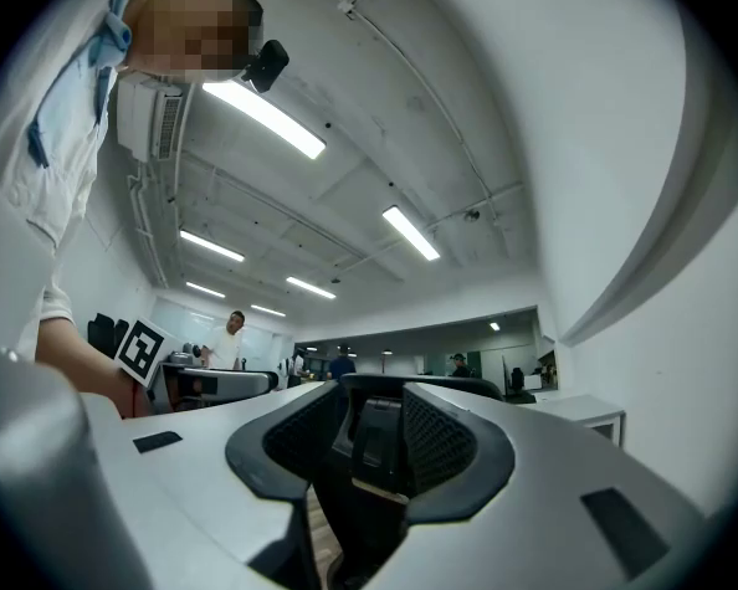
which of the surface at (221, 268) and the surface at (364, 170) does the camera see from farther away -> the surface at (221, 268)
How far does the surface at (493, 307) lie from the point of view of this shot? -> Looks like 300cm.
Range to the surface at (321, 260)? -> Looks like 442cm.
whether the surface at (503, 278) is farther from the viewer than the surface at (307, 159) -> yes
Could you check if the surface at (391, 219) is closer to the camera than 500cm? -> yes
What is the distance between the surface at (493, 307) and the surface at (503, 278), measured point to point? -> Roughly 57cm.
